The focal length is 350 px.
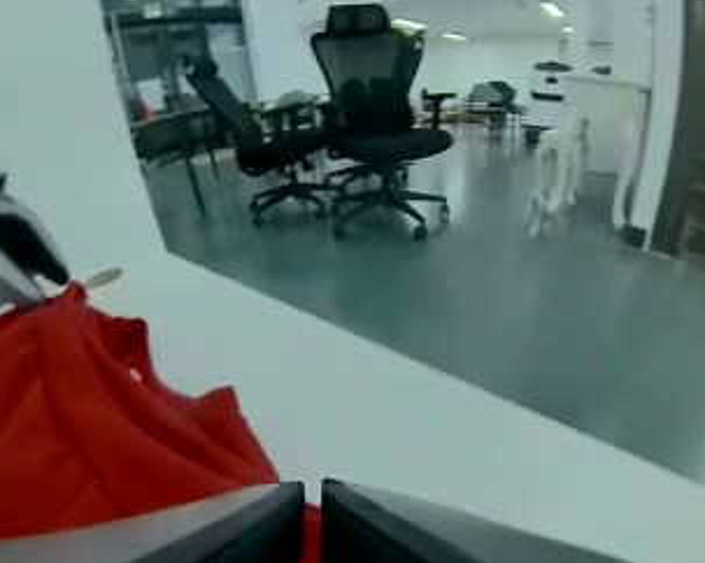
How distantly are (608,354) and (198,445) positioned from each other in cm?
114.7

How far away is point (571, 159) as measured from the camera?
1785 millimetres

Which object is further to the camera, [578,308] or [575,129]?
[575,129]

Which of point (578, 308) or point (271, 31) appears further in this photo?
point (271, 31)

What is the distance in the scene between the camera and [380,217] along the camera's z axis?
1981 mm

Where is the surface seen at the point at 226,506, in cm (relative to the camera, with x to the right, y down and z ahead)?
(-3.2, 5.8, 7.7)

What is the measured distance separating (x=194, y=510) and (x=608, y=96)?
2.15 m

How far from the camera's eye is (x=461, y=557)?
0.06 m

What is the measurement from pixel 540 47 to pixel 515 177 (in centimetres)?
401.0

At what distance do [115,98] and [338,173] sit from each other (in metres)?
2.21

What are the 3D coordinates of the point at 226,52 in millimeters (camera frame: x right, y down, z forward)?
(-2154, -4163, 5486)

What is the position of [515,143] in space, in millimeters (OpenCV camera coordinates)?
(2066, -1757, 4163)

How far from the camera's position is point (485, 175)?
269.5 cm

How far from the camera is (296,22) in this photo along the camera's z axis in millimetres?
5893

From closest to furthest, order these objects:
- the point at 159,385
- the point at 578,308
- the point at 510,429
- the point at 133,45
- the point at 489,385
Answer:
1. the point at 510,429
2. the point at 159,385
3. the point at 489,385
4. the point at 578,308
5. the point at 133,45

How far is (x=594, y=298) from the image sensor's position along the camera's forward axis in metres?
1.17

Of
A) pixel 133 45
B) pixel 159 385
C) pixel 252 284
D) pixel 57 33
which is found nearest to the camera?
pixel 159 385

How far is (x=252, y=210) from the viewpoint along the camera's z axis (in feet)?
7.51

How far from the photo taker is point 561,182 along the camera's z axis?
1.79 m

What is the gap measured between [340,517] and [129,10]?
21.996 feet

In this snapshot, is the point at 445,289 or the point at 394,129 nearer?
the point at 445,289

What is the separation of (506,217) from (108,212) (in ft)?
6.10

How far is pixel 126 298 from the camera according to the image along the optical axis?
34.2cm
